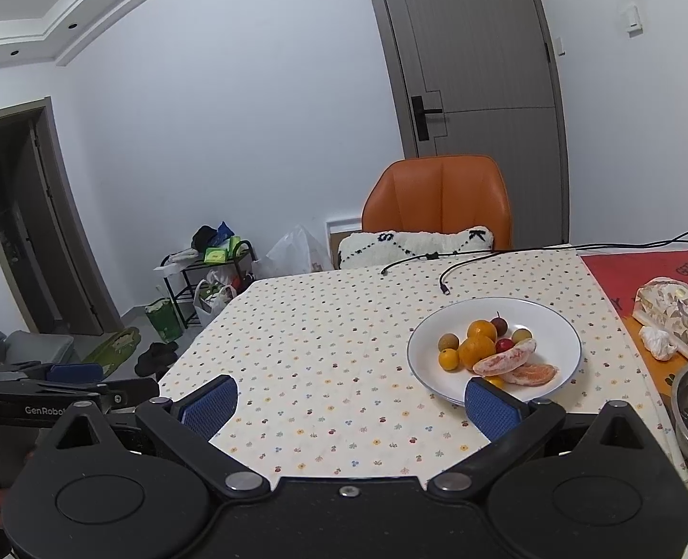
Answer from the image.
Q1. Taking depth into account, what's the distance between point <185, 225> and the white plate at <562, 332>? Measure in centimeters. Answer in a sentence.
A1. The distance of point <185, 225> from the white plate at <562, 332> is about 229.6 cm.

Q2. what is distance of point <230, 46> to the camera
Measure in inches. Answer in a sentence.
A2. Point <230, 46> is at a depth of 64.4 in.

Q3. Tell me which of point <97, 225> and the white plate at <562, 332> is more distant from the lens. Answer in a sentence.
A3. For point <97, 225> versus the white plate at <562, 332>, the deeper object is point <97, 225>.

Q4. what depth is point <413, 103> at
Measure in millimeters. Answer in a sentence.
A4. The estimated depth of point <413, 103> from the camera is 1611 mm.

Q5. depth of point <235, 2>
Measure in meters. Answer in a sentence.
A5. The depth of point <235, 2> is 1.503 m.

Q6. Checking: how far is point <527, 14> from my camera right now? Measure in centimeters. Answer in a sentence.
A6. The distance between the lens and point <527, 14> is 124.5 cm.

